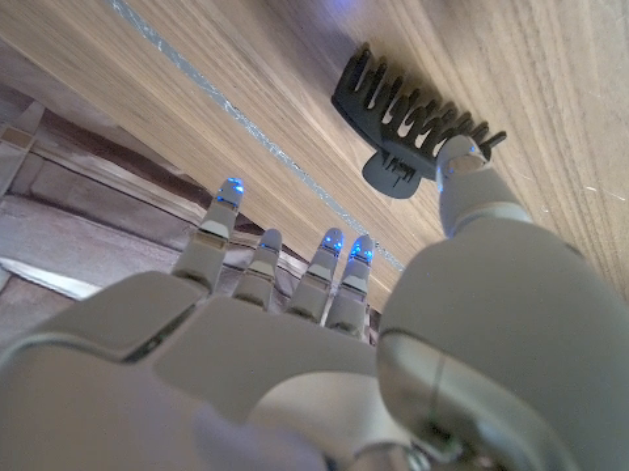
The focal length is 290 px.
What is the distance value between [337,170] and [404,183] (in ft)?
0.416

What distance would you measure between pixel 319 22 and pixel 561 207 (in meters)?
0.209

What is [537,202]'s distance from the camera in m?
0.219

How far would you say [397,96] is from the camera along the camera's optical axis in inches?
7.32

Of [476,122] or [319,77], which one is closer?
[476,122]

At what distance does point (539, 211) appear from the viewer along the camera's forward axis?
0.227 m

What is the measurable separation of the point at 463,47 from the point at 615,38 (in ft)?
0.196

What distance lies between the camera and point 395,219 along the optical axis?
13.21 inches

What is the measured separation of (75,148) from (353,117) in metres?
0.409

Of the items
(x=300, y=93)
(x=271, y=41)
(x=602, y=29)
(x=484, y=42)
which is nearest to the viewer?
(x=602, y=29)

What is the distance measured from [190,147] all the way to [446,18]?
1.149ft

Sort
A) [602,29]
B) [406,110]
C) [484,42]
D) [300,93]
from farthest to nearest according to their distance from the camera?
[300,93]
[406,110]
[484,42]
[602,29]

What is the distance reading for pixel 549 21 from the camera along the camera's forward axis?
12.9 centimetres

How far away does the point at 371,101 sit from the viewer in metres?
0.180

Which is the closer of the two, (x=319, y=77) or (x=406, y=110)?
(x=406, y=110)

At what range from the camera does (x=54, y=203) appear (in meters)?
0.371

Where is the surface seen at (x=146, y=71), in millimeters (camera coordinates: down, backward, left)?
(-150, -300, 166)

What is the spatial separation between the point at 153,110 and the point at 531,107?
0.378 m

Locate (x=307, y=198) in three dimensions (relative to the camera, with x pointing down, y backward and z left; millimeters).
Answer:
(-45, -386, 9)

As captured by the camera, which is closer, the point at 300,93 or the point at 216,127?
the point at 300,93

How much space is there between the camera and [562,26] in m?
0.129

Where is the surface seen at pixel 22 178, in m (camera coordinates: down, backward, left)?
(-0.061, -0.355, 0.340)

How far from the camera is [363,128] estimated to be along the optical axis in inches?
6.92
